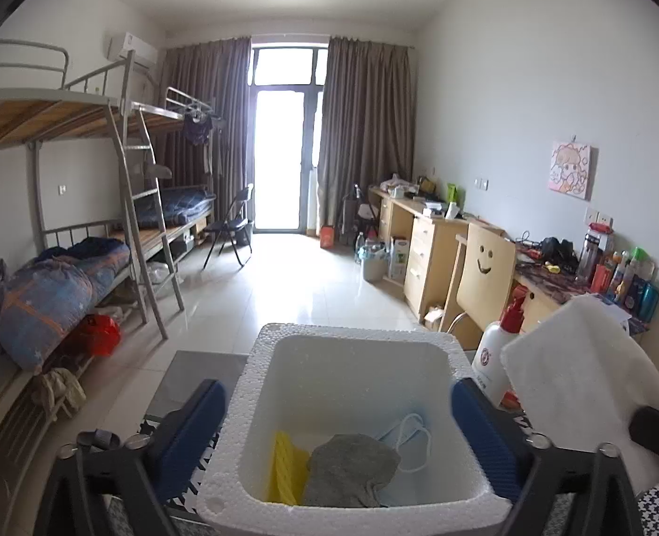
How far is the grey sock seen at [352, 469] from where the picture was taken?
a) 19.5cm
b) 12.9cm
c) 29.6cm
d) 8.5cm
a
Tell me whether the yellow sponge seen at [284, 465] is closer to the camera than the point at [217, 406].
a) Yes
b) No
b
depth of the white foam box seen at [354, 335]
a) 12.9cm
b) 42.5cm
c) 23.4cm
c
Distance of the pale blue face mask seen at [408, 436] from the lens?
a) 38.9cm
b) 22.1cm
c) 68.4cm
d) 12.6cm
b
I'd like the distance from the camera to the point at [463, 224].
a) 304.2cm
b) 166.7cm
b
